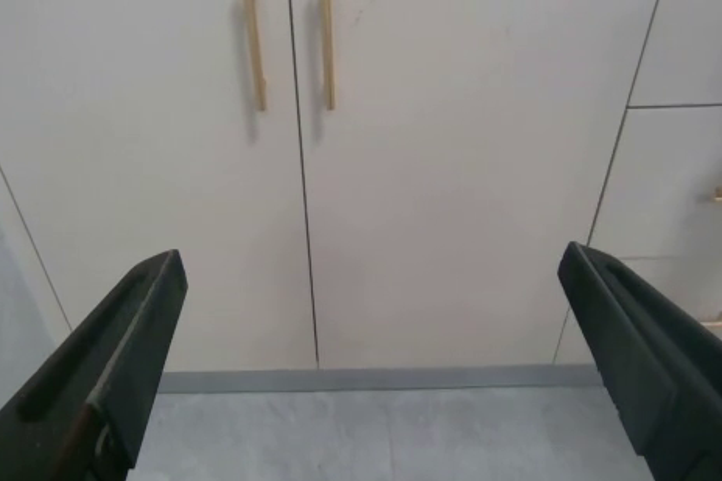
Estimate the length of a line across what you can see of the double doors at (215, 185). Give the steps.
Physical size ≈ 81.5 cm
Endpoints: (8, 185), (602, 185)
Size in pixels = 602 − 8 = 594 px
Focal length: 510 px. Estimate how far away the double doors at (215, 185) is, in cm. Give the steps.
Distance = focal length × physical size / size in pixels = 510 × 81.5 / 594 = 70.0 cm
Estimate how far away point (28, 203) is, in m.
0.69
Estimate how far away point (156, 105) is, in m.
0.62
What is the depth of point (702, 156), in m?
0.69
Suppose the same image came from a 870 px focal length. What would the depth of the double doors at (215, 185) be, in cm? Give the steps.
Distance = focal length × physical size / size in pixels = 870 × 81.5 / 594 = 119.4 cm
